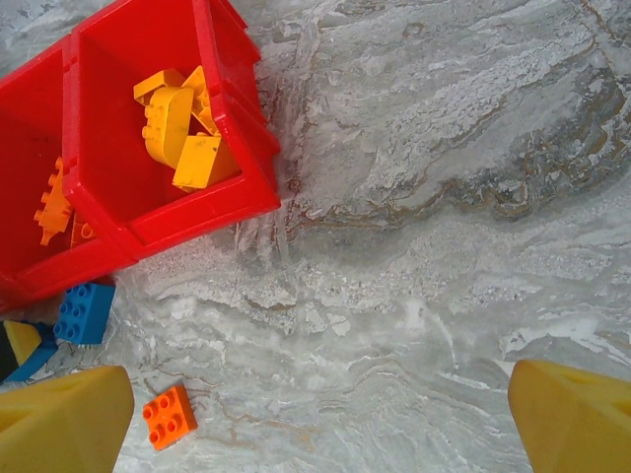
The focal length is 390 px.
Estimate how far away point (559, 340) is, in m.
0.19
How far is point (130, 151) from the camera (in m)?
0.29
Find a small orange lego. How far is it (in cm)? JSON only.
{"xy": [168, 416], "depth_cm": 26.0}
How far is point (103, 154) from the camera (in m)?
0.26
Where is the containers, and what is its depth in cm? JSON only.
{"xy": [197, 222], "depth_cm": 25.6}
